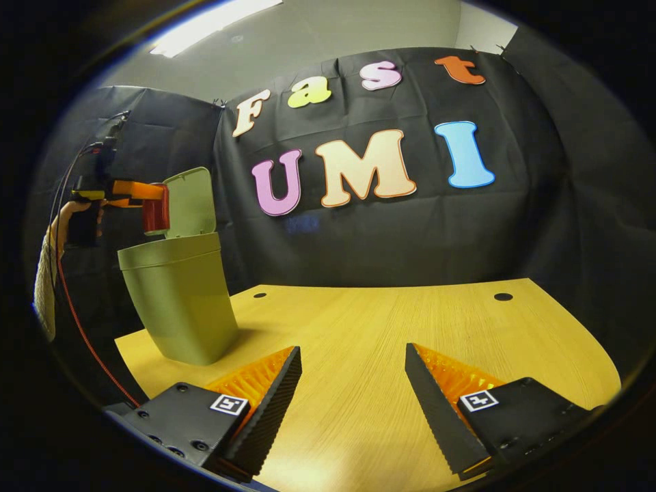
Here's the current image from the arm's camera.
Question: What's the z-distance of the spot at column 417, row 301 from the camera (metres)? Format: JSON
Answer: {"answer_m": 0.562}

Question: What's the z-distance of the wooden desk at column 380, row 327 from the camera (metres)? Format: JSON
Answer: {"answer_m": 0.443}

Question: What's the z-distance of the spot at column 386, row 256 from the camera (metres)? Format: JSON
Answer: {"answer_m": 0.759}

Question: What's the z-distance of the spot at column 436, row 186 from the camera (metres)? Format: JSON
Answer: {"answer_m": 0.648}

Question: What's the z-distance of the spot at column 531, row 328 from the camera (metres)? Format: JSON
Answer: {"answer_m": 0.276}

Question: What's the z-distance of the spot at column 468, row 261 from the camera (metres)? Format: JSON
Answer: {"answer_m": 0.633}

